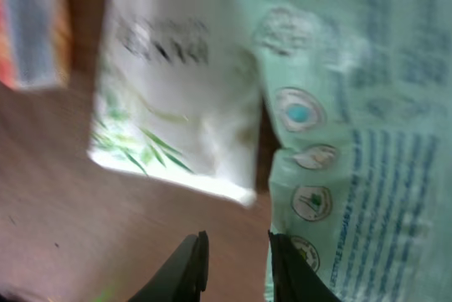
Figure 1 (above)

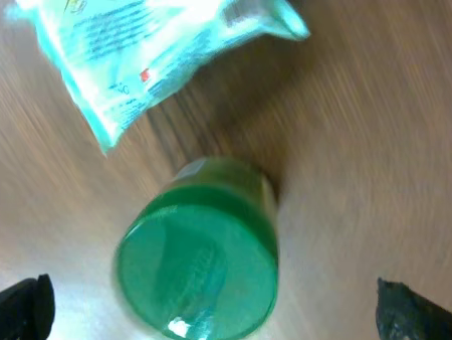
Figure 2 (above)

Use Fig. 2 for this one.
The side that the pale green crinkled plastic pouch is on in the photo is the left.
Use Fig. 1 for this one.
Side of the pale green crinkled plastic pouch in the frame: right.
